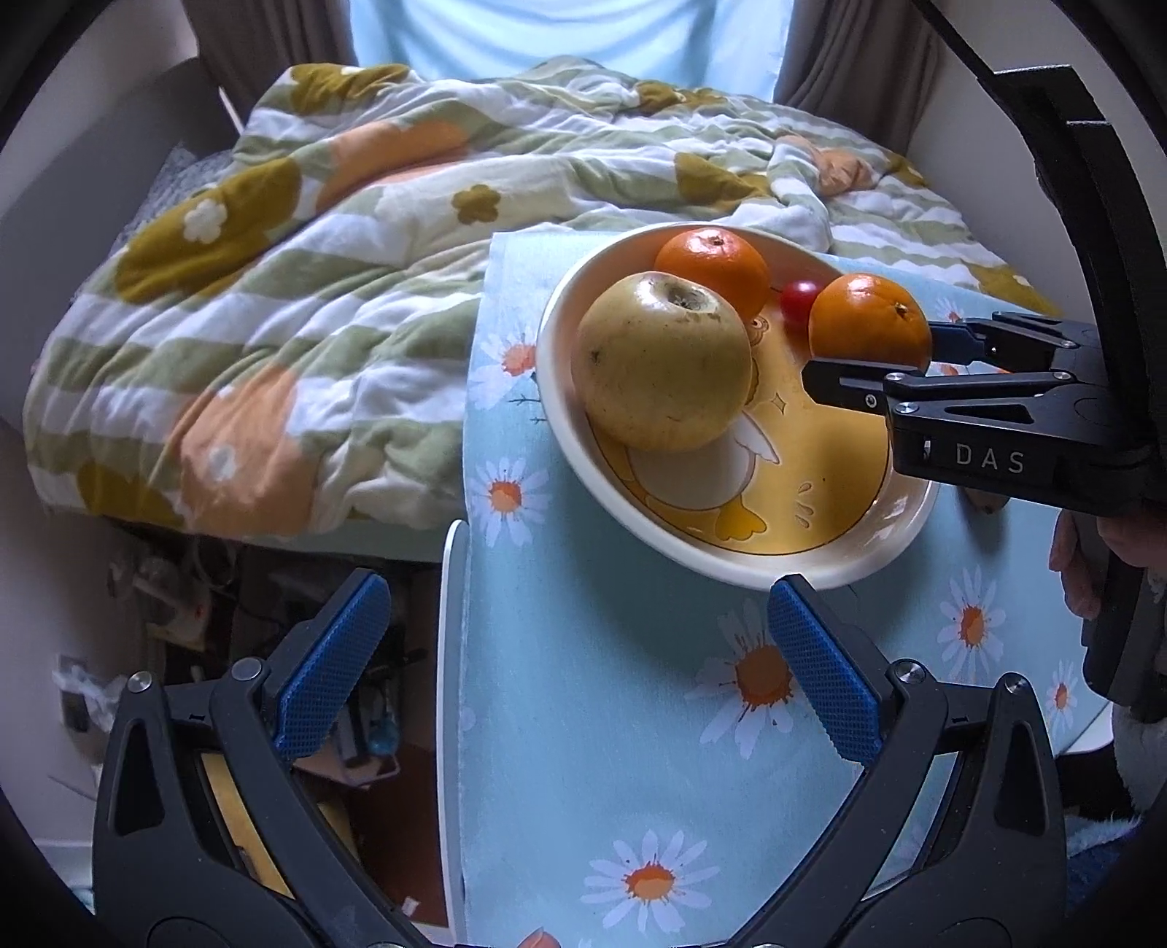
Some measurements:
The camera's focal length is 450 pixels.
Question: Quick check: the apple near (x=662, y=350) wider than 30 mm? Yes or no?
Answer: yes

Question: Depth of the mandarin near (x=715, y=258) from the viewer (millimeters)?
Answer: around 189 mm

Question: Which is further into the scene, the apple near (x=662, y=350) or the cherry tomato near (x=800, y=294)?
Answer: the cherry tomato

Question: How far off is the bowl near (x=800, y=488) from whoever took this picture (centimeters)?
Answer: around 18.4 cm

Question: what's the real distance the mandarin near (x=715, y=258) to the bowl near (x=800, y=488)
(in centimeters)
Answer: around 11.2 cm

